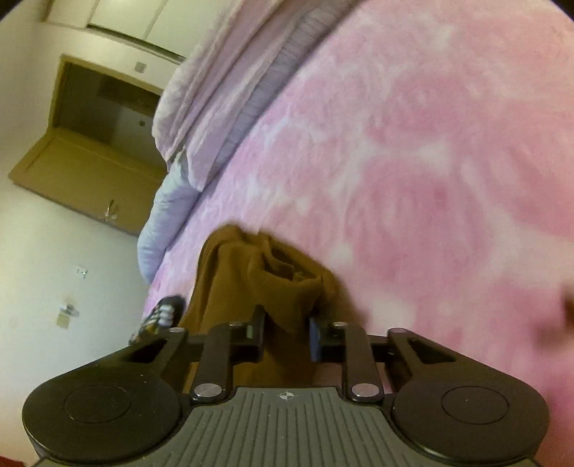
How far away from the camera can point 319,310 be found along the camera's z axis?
0.137 m

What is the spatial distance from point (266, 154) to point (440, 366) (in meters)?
0.352

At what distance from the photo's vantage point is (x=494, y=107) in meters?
0.091

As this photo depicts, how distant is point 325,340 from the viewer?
0.093m

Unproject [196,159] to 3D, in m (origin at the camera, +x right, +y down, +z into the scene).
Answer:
(-0.234, -0.227, 0.626)

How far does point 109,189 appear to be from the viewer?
5.975 feet

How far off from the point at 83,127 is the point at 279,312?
12.080ft

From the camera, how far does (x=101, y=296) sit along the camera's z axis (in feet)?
4.897

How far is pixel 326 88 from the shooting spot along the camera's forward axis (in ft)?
0.909

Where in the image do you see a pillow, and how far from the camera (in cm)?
(161, 223), 84.3 cm

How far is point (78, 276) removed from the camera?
1.439 metres

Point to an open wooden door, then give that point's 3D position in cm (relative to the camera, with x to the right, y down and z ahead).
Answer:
[89, 162], at (-175.6, -76.4, 179.4)

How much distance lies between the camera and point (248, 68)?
1.554ft

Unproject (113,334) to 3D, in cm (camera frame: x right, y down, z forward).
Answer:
(-115.4, 56.7, 142.4)

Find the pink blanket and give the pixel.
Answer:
(413, 162)

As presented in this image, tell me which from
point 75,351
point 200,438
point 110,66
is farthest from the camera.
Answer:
point 110,66

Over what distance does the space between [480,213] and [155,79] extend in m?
2.289

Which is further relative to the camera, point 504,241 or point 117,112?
point 117,112

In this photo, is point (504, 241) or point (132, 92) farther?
point (132, 92)

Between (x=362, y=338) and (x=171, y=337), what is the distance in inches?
2.58
